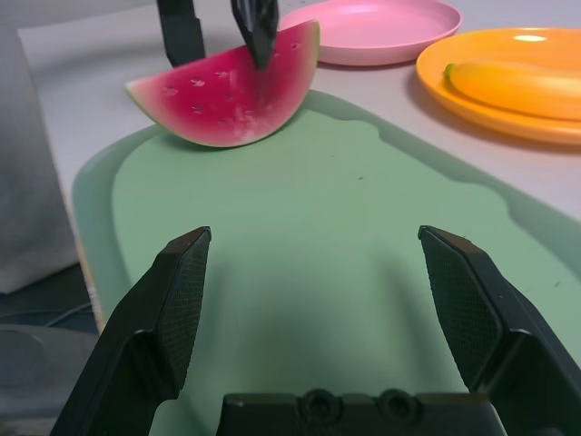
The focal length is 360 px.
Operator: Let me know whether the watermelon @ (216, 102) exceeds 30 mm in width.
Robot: Yes.
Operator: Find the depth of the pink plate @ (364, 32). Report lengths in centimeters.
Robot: About 38.1 cm.
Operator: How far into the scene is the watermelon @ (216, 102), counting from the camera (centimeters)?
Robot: About 23.3 cm.
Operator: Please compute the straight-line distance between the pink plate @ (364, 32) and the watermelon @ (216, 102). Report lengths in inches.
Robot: About 9.1 in.
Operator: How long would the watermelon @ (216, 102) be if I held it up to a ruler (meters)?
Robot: About 0.116 m.
